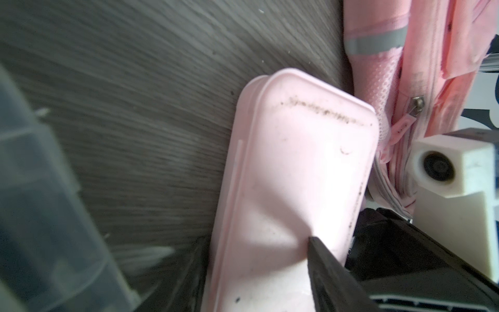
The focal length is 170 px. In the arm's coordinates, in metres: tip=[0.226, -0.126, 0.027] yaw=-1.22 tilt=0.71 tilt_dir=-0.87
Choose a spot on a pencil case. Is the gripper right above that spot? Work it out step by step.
Pencil case: pixel (297, 175)
Spot straight below the gripper: (253, 251)
Gap right in the picture ≈ 0.016 m
Gap up in the picture ≈ 0.041 m
Picture right, in the arm's axes = (cos(yaw), sin(yaw)) = (cos(-1.22), sin(-1.22)) = (0.344, -0.939)
Picture up, in the arm's axes = (-sin(yaw), cos(yaw)) = (0.939, 0.344)
Move = gap right × picture right + gap up × picture up = 0.016 × (0.344, -0.939) + 0.041 × (0.939, 0.344) = (0.044, -0.001) m
New position = tip + move = (0.226, -0.126) + (0.044, -0.001) = (0.270, -0.127) m
Length of the move = √(0.044² + (-0.001)²) = 0.044 m
Lined up (within 0.02 m)? 0.044 ≥ 0.02, so no
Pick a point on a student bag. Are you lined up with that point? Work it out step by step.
Student bag: pixel (442, 54)
Spot straight below the gripper: (253, 251)
Gap right in the picture ≈ 0.161 m
Gap up in the picture ≈ 0.108 m
Picture right, in the arm's axes = (cos(yaw), sin(yaw)) = (cos(-1.22), sin(-1.22)) = (0.344, -0.939)
Picture up, in the arm's axes = (-sin(yaw), cos(yaw)) = (0.939, 0.344)
Move = gap right × picture right + gap up × picture up = 0.161 × (0.344, -0.939) + 0.108 × (0.939, 0.344) = (0.157, -0.114) m
New position = tip + move = (0.226, -0.126) + (0.157, -0.114) = (0.383, -0.240) m
Length of the move = √(0.157² + (-0.114)²) = 0.194 m
Lined up (within 0.02 m)? 0.194 ≥ 0.02, so no
